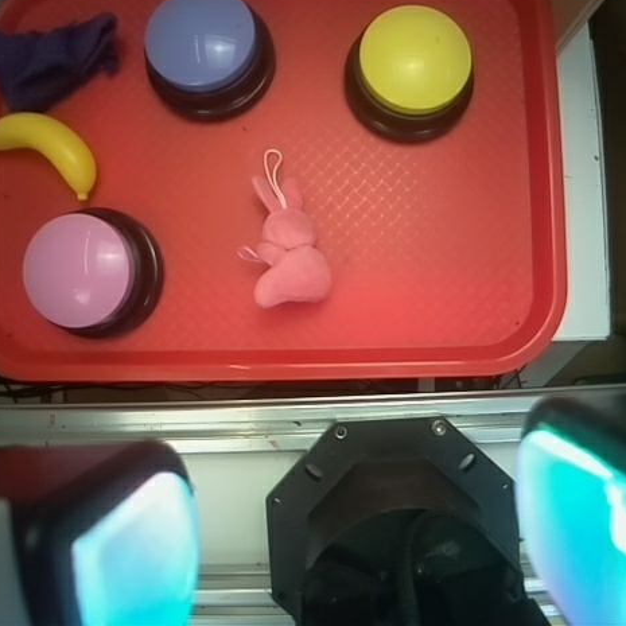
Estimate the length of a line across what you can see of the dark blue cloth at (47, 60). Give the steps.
Real size: about 5.1 cm
Opposite edges: (44, 31), (53, 104)
Size in pixels = sqrt((53 - 44)^2 + (104 - 31)^2) = 74 px
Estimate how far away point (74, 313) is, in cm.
26.0
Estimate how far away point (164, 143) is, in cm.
29.8
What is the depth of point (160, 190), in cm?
29.6
